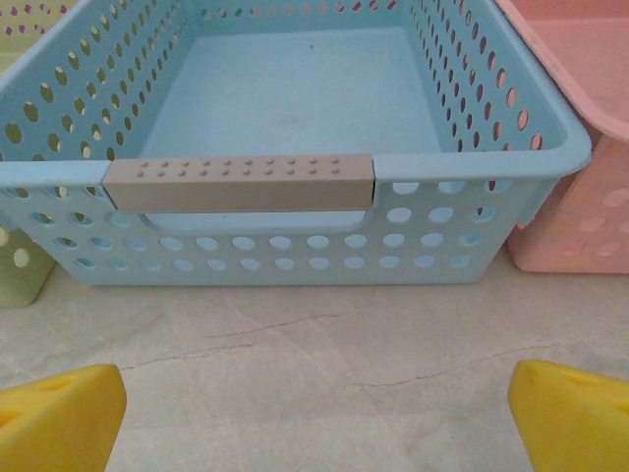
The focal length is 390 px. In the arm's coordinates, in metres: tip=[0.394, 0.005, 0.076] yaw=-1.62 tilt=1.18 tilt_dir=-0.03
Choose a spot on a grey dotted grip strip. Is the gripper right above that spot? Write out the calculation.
Grey dotted grip strip: at (239, 183)
Going straight down, the gripper lands at: (324, 447)
Gap right in the picture ≈ -0.019 m
Gap up in the picture ≈ 0.049 m
Picture right, in the arm's axes = (cos(yaw), sin(yaw)) = (cos(-1.62), sin(-1.62)) = (-0.049, -0.999)
Picture up, in the arm's axes = (-sin(yaw), cos(yaw)) = (0.999, -0.049)
Move = gap right * picture right + gap up * picture up = -0.019 * (-0.049, -0.999) + 0.049 * (0.999, -0.049) = (0.050, 0.017) m
Goal = tip + move = (0.394, 0.005) + (0.050, 0.017) = (0.444, 0.022) m
Length of the move = sqrt(0.050^2 + 0.017^2) = 0.053 m
Lined up (within 0.02 m)? 0.053 >= 0.02, so no
